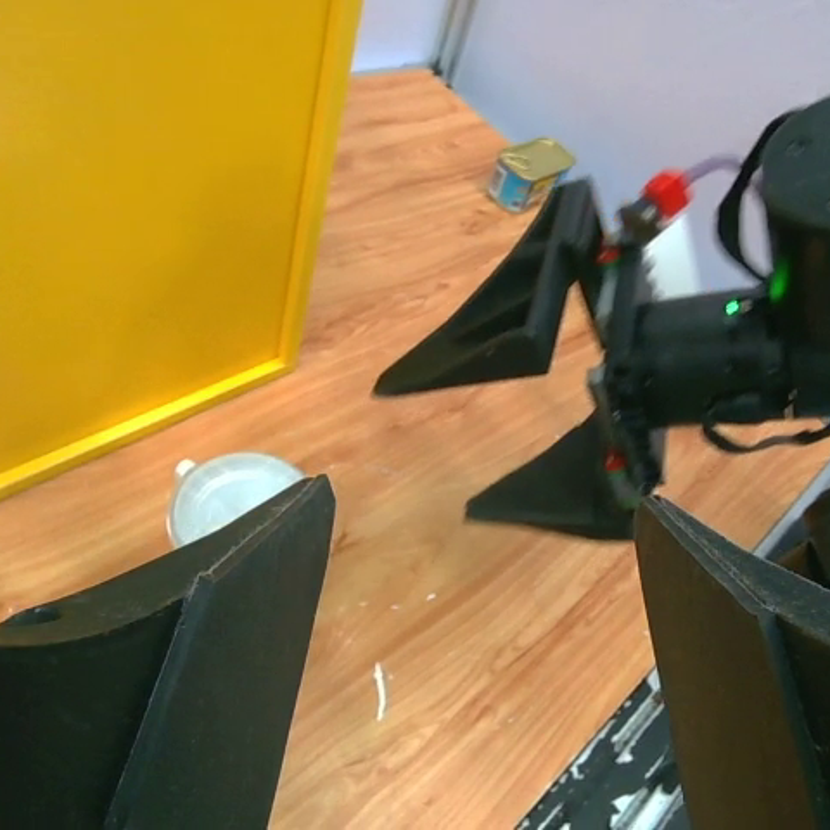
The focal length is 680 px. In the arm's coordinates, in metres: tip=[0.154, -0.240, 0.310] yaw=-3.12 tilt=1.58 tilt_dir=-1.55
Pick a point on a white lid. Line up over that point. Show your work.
White lid: pixel (220, 488)
Spot straight below the gripper: (310, 789)
Offset right in the picture ≈ -0.074 m
Offset up in the picture ≈ 0.088 m
Picture right, in the arm's axes = (cos(yaw), sin(yaw)) = (cos(-3.12), sin(-3.12)) = (-1.000, -0.022)
Picture up, in the arm's axes = (-sin(yaw), cos(yaw)) = (0.022, -1.000)
Move = offset right × picture right + offset up × picture up = -0.074 × (-1.000, -0.022) + 0.088 × (0.022, -1.000) = (0.076, -0.086) m
Goal = tip + move = (0.154, -0.240) + (0.076, -0.086) = (0.230, -0.326) m
Distance to move = √(0.076² + (-0.086)²) = 0.115 m
Lined up already (within 0.02 m)? 0.115 ≥ 0.02, so no
